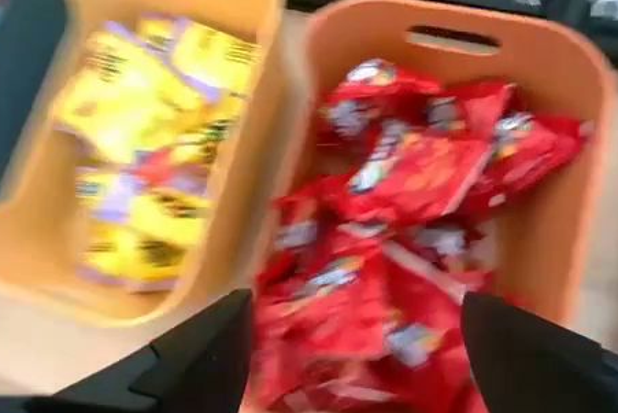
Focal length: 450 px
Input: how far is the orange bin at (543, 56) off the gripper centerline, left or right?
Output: Right: 3.7 in
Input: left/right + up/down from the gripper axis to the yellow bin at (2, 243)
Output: Left: 7.5 in / down: 1.6 in
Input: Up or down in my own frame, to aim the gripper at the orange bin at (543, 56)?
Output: Up
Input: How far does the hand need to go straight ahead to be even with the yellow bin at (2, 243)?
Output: ~5.3 in
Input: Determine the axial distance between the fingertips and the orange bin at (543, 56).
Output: ~5.1 in
